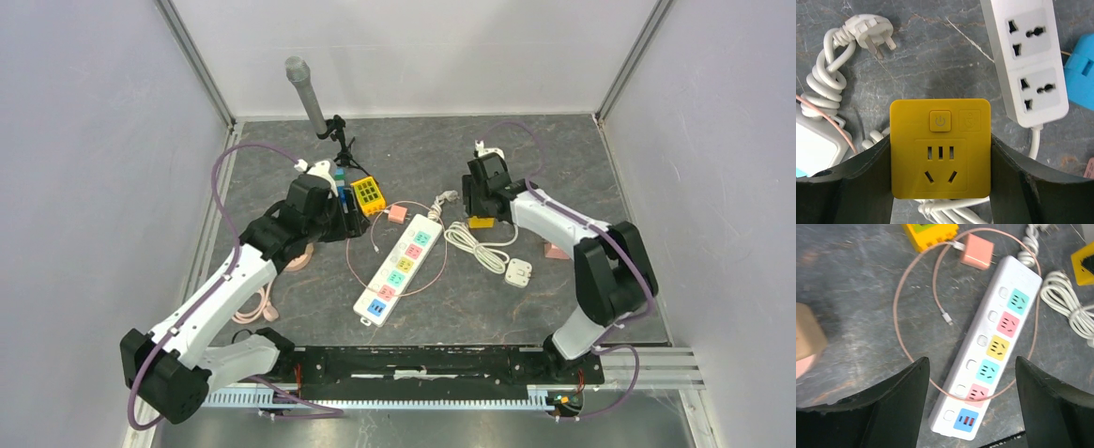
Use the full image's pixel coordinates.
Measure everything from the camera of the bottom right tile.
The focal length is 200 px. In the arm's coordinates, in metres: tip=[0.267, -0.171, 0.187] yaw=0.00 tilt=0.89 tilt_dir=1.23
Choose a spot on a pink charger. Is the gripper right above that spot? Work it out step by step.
Pink charger: at (976, 251)
Where the gripper would land: (928, 342)
Error right in the picture ≈ 0.069 m
Error up in the picture ≈ 0.137 m
Picture right, in the arm's axes = (cos(yaw), sin(yaw)) = (cos(0.00), sin(0.00)) = (1.000, 0.000)
Picture up, in the arm's axes = (-sin(yaw), cos(yaw)) = (0.000, 1.000)
Move = error right · picture right + error up · picture up = 0.069 · (1.000, 0.000) + 0.137 · (0.000, 1.000) = (0.069, 0.137) m
Target = tip + move = (0.267, -0.171) + (0.069, 0.137) = (0.336, -0.034) m
Length of the move = √(0.069² + 0.137²) = 0.153 m
Lined up (within 0.02 m)? 0.153 ≥ 0.02, so no
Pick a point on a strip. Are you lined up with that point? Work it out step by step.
Strip: at (971, 361)
Where the gripper would land: (928, 342)
Error right in the picture ≈ 0.059 m
Error up in the picture ≈ -0.030 m
Picture right, in the arm's axes = (cos(yaw), sin(yaw)) = (cos(0.00), sin(0.00)) = (1.000, 0.000)
Picture up, in the arm's axes = (-sin(yaw), cos(yaw)) = (0.000, 1.000)
Move = error right · picture right + error up · picture up = 0.059 · (1.000, 0.000) + (-0.030) · (0.000, 1.000) = (0.059, -0.030) m
Target = tip + move = (0.267, -0.171) + (0.059, -0.030) = (0.326, -0.201) m
Length of the move = √(0.059² + (-0.030)²) = 0.066 m
Lined up (within 0.02 m)? 0.066 ≥ 0.02, so no
